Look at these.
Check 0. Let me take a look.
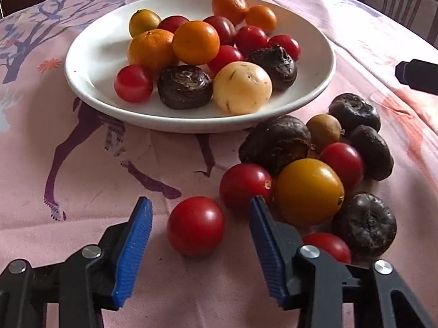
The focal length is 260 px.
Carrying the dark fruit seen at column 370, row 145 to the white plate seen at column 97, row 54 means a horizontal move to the left in the frame.
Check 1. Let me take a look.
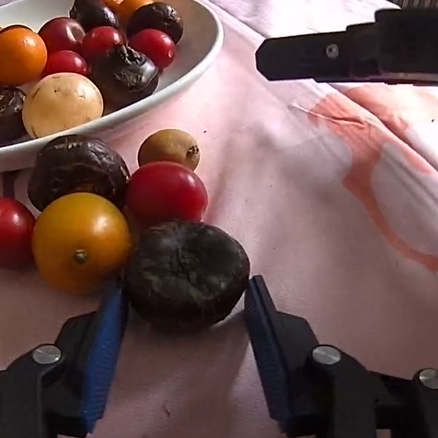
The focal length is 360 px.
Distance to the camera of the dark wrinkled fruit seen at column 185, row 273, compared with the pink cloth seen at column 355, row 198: closer.
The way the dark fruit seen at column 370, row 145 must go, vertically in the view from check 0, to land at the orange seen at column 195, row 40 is up.
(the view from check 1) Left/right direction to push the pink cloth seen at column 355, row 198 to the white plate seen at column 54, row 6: left.
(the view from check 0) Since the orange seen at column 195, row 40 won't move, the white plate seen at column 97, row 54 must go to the right in the image to meet it.
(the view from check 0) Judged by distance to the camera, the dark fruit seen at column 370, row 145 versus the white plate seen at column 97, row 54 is closer.
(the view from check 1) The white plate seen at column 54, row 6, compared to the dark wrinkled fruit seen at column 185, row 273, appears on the left side in the image.
